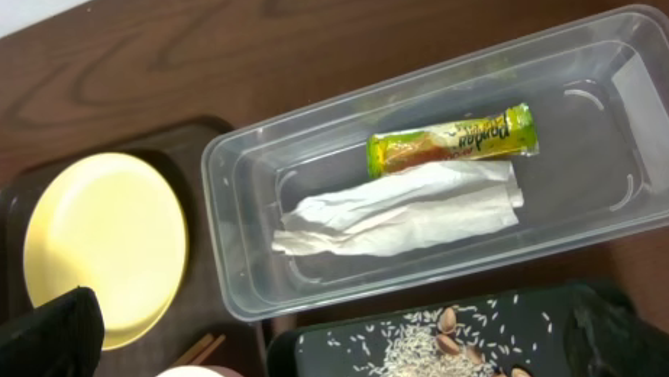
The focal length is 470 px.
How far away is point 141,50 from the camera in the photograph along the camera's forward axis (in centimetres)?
49.0

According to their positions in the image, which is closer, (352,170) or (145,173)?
(352,170)

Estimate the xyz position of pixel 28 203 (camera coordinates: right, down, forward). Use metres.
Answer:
(-0.334, 0.016, 0.505)

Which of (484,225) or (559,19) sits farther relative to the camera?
(559,19)

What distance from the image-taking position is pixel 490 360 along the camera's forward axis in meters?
0.370

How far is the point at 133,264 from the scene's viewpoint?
0.460 meters

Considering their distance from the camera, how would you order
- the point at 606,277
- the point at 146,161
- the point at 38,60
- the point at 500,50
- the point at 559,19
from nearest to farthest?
the point at 500,50 → the point at 606,277 → the point at 559,19 → the point at 146,161 → the point at 38,60

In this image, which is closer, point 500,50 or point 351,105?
point 500,50

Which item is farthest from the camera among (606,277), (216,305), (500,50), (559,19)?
(216,305)

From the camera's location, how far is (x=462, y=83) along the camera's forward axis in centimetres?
36.0

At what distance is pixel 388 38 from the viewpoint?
420 millimetres

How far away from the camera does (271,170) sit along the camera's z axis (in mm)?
420

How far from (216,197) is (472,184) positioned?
192 millimetres

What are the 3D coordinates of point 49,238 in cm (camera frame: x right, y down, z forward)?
(-29.5, 5.1, 48.3)

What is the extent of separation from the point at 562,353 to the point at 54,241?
0.482 meters

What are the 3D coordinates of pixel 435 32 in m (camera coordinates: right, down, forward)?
(0.089, -0.138, 0.410)

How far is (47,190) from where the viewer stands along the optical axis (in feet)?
1.552

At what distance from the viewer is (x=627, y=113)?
0.348 m

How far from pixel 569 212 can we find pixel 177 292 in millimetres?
347

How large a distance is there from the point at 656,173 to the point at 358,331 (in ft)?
0.837

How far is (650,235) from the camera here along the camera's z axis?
1.154 feet

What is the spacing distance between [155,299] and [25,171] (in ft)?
0.733

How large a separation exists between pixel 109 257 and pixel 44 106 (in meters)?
0.197
